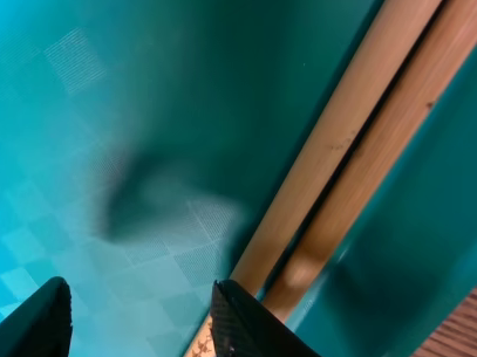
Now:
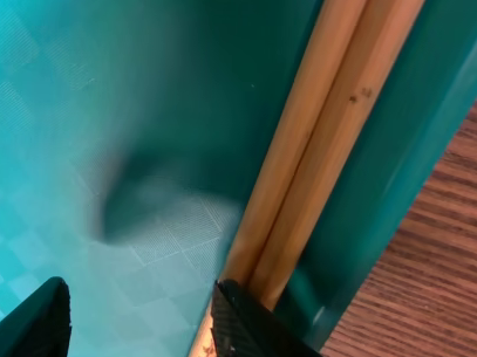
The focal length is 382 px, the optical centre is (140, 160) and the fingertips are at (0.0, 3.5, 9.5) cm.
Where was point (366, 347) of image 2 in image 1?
[452, 342]
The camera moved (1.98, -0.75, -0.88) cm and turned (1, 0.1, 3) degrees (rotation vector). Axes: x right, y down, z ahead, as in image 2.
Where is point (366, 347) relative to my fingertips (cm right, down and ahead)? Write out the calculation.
In image 1: (452, 342)
Lens distortion: small
With the camera's turn undone = (452, 342) rotated by (-1, -0.1, -3) degrees = (463, 333)
Parallax in x = 463 − 366 = 97 px
Pixels from centre = 463 − 140 = 323 px
Depth = (focal length × move right − pixels from centre × move ahead) ÷ parallax = (382 × 1.98 − 323 × (-0.88)) ÷ 97 = (756.36 − (-284.24)) ÷ 97 = 1040.6 ÷ 97 = 10.7 cm
Right of the camera = (x − centre x) × depth ÷ focal length = (366 − 140) × 10.7 ÷ 382 = 6.3 cm
Down from the camera = (y − centre y) × depth ÷ focal length = (347 − 160) × 10.7 ÷ 382 = 5.2 cm
Offset = (right, down, depth) − fingertips = (6.3, 5.2, 10.7) − (0.0, 3.5, 9.5) = (6.3, 1.7, 1.2) cm
Would closing now pinch that exact spot? no
